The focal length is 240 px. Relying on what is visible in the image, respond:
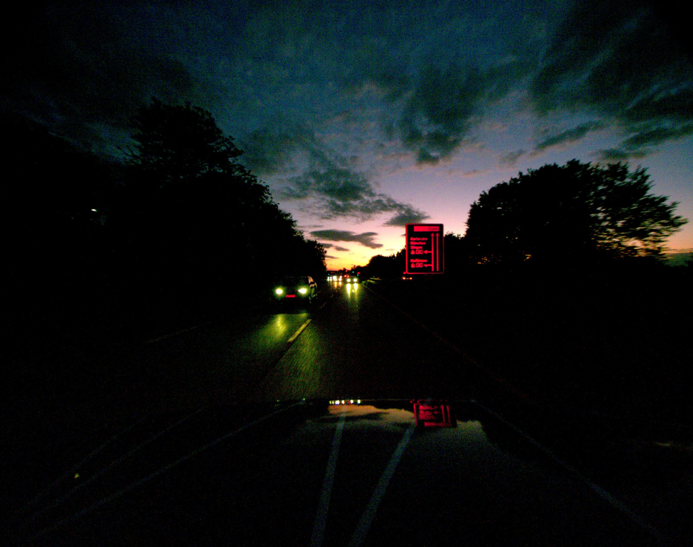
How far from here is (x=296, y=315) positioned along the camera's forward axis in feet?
34.2

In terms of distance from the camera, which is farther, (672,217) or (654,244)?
(672,217)

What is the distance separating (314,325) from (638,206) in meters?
26.0

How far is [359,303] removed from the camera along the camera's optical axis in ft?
46.3

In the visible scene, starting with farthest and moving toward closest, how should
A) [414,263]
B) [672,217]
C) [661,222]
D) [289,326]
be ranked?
[672,217] > [661,222] > [414,263] > [289,326]

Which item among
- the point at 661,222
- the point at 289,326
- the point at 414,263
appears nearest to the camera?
the point at 289,326

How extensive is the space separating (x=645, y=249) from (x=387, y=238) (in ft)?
69.8

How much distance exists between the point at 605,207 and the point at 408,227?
14.7m

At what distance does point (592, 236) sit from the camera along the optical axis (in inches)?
736

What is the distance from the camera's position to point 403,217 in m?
15.7

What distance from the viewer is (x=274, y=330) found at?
7.82 meters

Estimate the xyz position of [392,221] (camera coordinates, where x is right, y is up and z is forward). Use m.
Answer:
(2.88, 3.53, 15.82)

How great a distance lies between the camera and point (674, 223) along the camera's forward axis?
16.6 meters

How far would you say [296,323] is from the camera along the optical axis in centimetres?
875

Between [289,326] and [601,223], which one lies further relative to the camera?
[601,223]

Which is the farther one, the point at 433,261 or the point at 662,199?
the point at 662,199

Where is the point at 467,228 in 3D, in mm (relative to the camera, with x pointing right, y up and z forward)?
(16973, 6714, 34437)

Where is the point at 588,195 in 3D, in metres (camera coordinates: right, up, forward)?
(20.96, 7.03, 21.22)

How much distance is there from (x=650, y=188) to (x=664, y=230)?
11.9 ft

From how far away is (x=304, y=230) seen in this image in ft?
170

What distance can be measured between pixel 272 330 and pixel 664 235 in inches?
1089

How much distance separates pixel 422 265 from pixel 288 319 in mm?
9801

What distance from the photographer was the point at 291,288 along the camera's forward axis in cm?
1355
